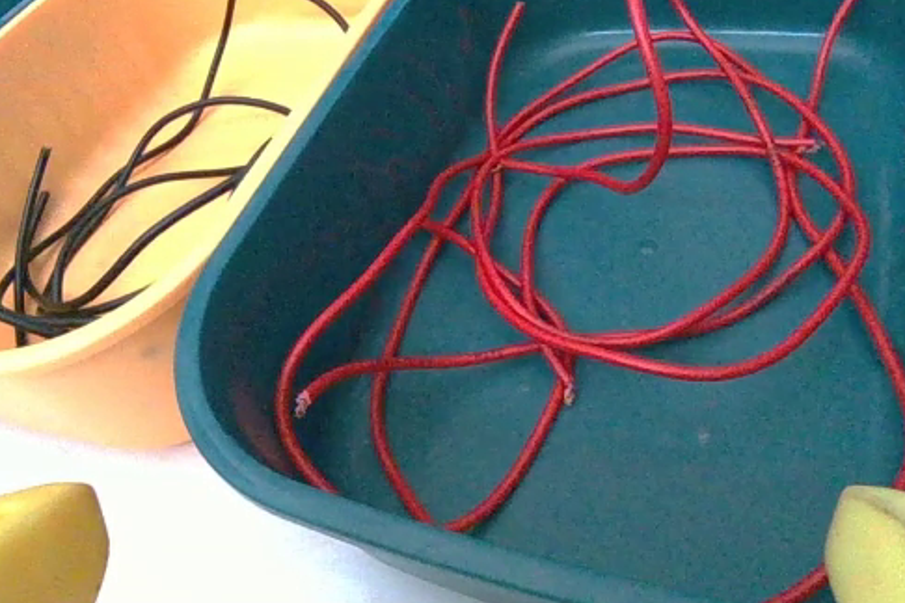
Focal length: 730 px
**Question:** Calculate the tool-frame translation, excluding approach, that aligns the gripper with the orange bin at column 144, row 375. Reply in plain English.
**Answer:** Move 7.7 centimeters to the left and 3.0 centimeters down.

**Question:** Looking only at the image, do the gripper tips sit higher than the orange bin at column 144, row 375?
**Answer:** No.

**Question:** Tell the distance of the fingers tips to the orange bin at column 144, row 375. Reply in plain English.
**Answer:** Close to 11.1 centimeters.

